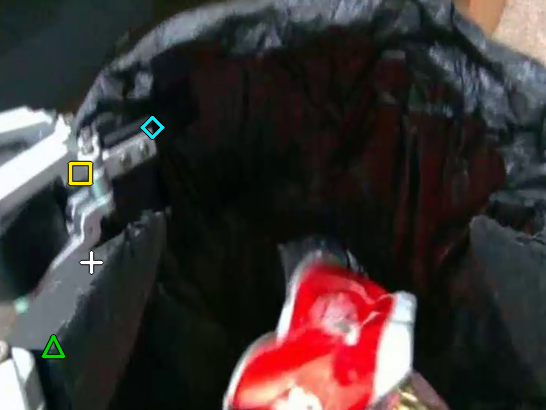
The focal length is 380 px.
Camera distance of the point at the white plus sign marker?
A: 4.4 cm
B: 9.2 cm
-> B
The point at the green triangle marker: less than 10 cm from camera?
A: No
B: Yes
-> B
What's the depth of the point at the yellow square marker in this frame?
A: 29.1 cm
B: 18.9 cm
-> B
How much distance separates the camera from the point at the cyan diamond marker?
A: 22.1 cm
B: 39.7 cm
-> A
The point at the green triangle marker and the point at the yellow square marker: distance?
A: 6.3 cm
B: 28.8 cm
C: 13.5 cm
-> C
